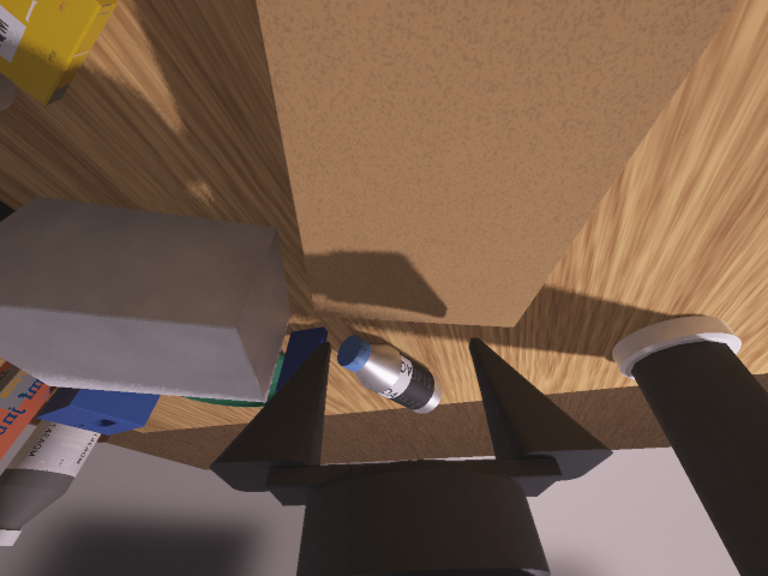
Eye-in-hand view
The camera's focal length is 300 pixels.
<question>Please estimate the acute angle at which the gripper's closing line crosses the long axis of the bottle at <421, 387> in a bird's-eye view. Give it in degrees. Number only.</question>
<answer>50</answer>
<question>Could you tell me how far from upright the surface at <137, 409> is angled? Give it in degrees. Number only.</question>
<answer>0</answer>
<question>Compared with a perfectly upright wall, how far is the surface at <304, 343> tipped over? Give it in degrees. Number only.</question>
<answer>0</answer>
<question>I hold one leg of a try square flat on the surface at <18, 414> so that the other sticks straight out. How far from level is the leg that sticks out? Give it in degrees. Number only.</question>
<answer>0</answer>
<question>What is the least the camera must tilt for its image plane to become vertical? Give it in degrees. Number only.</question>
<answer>41</answer>
